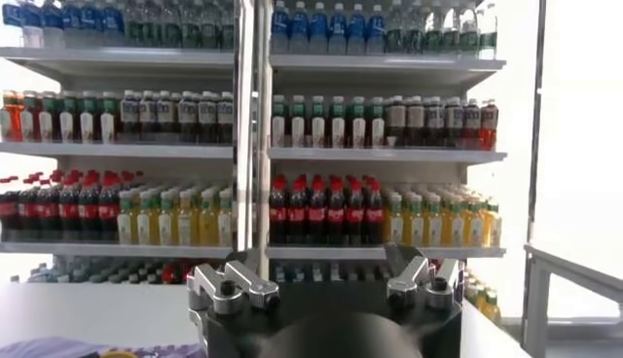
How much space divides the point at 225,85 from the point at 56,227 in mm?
832

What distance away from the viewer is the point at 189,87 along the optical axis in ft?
4.655

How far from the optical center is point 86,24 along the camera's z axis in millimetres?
1180

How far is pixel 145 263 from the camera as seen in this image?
4.459 ft

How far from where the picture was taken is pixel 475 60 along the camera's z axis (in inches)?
47.16

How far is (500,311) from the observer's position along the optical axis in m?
1.166

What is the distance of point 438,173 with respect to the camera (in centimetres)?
151.8

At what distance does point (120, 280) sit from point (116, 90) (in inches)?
32.88

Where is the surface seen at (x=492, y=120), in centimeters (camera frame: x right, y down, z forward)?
(65.4, -23.4, 118.7)

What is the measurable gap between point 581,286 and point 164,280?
4.186ft

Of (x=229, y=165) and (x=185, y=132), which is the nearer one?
(x=185, y=132)

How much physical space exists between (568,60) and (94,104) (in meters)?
1.786

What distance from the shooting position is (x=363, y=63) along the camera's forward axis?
1175 mm

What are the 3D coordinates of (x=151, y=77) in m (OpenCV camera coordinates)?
(-0.707, -0.457, 1.385)

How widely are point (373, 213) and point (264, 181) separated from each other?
406mm

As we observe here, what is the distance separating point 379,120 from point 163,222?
860 mm

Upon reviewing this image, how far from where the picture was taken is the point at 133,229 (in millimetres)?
1156

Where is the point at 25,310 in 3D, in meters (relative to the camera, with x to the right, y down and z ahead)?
(-0.472, 0.208, 0.524)

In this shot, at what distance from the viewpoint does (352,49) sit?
1216mm

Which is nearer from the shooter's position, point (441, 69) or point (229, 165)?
point (441, 69)

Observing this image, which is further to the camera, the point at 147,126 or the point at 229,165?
the point at 229,165
